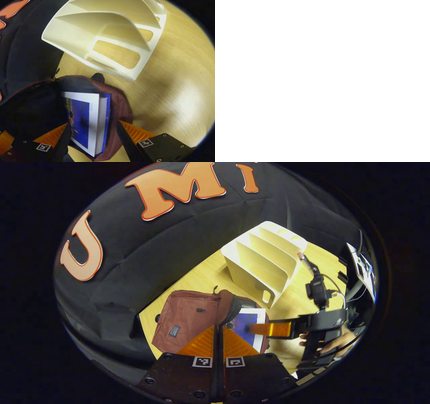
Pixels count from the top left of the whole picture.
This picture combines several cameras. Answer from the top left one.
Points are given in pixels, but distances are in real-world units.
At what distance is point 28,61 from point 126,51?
0.432 m

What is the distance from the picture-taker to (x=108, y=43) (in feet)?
0.855

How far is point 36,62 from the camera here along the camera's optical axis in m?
0.334

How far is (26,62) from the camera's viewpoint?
0.945 ft

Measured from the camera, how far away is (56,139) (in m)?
0.072

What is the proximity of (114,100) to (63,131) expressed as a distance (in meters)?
0.126

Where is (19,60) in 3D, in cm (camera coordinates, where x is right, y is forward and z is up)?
(-39.6, 24.7, 12.5)

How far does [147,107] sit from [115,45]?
20.3cm

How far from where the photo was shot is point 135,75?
0.202 metres

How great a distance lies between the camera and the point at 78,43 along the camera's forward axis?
0.260 m

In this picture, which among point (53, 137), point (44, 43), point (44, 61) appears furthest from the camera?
point (44, 61)

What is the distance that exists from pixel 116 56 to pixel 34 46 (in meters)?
0.373

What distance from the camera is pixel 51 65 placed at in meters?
0.423

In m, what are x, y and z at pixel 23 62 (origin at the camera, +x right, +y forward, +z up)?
(-0.389, 0.273, 0.114)

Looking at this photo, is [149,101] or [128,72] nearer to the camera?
[149,101]

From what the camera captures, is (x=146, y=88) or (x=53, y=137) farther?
(x=146, y=88)

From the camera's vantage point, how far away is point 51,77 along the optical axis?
459 mm
